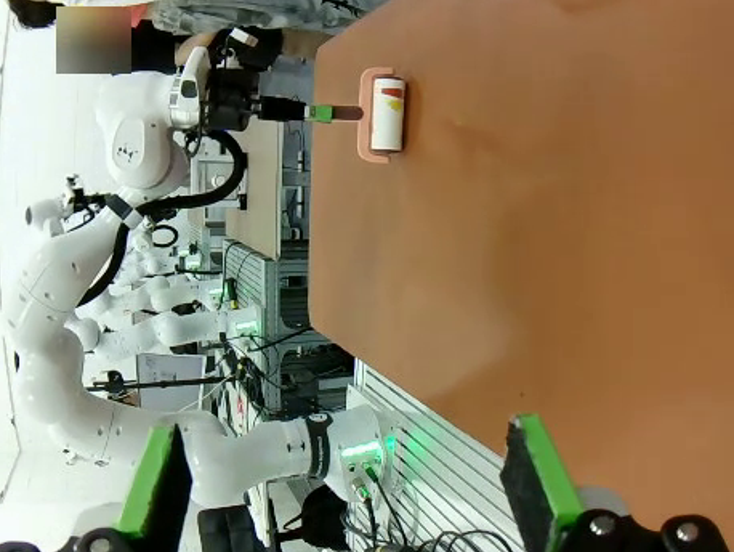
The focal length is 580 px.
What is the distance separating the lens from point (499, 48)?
60.6 cm

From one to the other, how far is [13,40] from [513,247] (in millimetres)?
3825

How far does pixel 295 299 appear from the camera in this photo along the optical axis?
7.853 feet

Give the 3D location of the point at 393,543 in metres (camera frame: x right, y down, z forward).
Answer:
(0.054, 0.521, 1.054)

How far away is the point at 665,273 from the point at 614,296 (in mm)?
61

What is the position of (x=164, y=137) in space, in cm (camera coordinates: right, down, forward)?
(-29.3, -20.3, 79.3)

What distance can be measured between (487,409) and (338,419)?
53.0 cm

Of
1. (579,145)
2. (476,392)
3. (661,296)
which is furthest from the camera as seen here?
(476,392)

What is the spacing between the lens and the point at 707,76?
0.366m

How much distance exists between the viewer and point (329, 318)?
1141 millimetres

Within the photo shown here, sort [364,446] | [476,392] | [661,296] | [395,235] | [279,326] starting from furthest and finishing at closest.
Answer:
[279,326], [364,446], [395,235], [476,392], [661,296]

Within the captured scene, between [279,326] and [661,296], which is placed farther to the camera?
[279,326]

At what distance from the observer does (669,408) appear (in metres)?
0.411

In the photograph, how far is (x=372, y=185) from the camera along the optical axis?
3.085ft

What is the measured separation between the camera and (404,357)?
0.846 m

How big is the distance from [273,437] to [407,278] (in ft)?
1.365

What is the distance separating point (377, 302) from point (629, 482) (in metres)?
0.547

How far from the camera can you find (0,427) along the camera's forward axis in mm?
3282

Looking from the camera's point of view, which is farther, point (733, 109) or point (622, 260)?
point (622, 260)

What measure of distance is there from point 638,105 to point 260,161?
2.239 metres

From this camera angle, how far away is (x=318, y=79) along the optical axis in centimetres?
119.5

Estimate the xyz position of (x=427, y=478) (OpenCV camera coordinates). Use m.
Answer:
(0.106, 0.354, 0.969)

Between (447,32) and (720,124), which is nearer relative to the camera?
(720,124)
